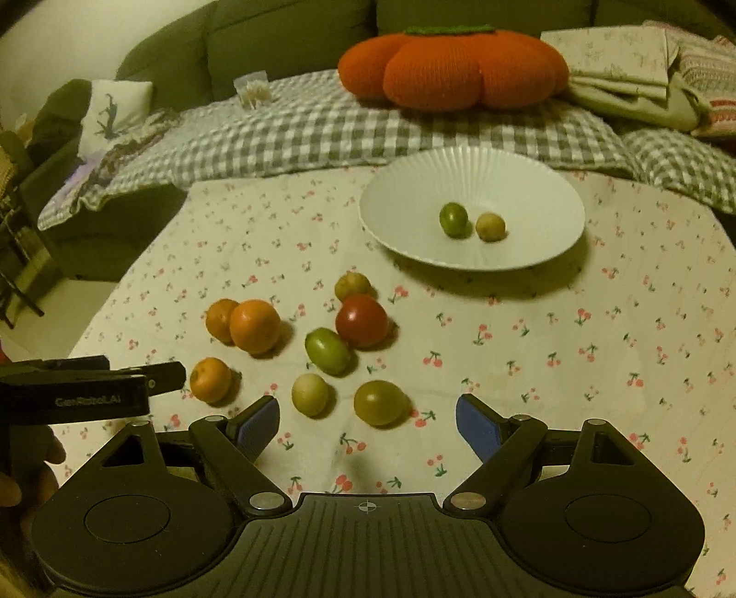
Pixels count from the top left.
**Question:** From where this photo was taken, how far away is the olive fruit located at column 381, row 403? Use a full sentence.
**Answer:** From the lens, the olive fruit located at column 381, row 403 is about 20.3 centimetres away.

**Question:** From where this photo was taken, how far away is the small yellow fruit located at column 352, row 285? Use a full sentence.
**Answer:** From the lens, the small yellow fruit located at column 352, row 285 is about 26.9 centimetres away.

**Question:** From where this photo was taken, how far away is the orange pumpkin cushion located at column 453, row 67? Use a full sentence.
**Answer:** From the lens, the orange pumpkin cushion located at column 453, row 67 is about 32.8 centimetres away.

**Question:** From where this photo was taken, how far away is the red tomato located at column 361, row 321? Use a full sentence.
**Answer:** From the lens, the red tomato located at column 361, row 321 is about 24.0 centimetres away.

**Question:** From where this photo was taken, how far away is the spot at pixel column 172, row 403? Use a full sentence.
**Answer:** From the lens, the spot at pixel column 172, row 403 is about 25.2 centimetres away.

**Question:** From where this photo was taken, how far away is the pale fruit located at column 309, row 394? Use a full sentence.
**Answer:** From the lens, the pale fruit located at column 309, row 394 is about 21.6 centimetres away.

**Question:** Where along the depth axis is the white plate located at column 529, row 184, counting from the camera? Use a full sentence.
**Answer:** The white plate located at column 529, row 184 appears at a camera distance of 31.3 centimetres.

**Question:** What's the 3D distance the small yellow fruit located at column 352, row 285 to the red tomato located at column 361, row 321? Reply in plain English.
**Answer:** Straight-line distance, the small yellow fruit located at column 352, row 285 to the red tomato located at column 361, row 321: 4.1 centimetres.

